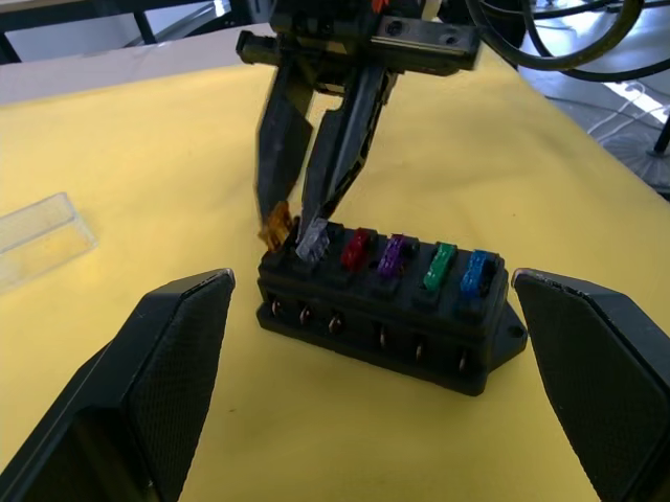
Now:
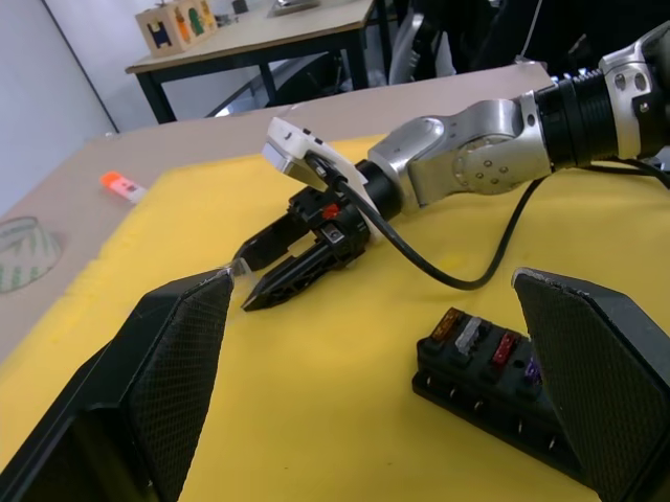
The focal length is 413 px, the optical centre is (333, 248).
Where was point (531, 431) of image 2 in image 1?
[392, 345]
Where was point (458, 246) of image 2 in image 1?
hidden
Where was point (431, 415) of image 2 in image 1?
[280, 347]
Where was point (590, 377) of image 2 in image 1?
on the gripper
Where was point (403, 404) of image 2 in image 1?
[246, 339]
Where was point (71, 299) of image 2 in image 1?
out of view
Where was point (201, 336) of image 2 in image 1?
on the gripper
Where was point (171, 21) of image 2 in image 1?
out of view
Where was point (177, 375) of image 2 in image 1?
on the gripper
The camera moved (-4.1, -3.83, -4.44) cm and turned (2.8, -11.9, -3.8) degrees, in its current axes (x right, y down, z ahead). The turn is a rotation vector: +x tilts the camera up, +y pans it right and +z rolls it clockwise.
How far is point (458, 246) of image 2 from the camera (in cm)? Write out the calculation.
Same point in image 1: hidden, so can't triangulate
Depth by eye ~ 30.3 cm
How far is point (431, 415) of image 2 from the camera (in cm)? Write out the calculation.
Same point in image 1: (280, 347)
Lens distortion: small
Corrected for the turn = (280, 347) rotated by (-2.8, 11.9, 3.8) degrees = (359, 367)
Parallax in x = 359 - 431 = -72 px
Pixels from centre = 359 - 333 = 26 px
Depth = (focal length * move right - pixels from centre * move ahead) / parallax = (413 * (-4.1) - 26 * (-4.44)) / (-72) = (-1693.3 - (-115.44)) / (-72) = -1577.86 / (-72) = 21.9 cm
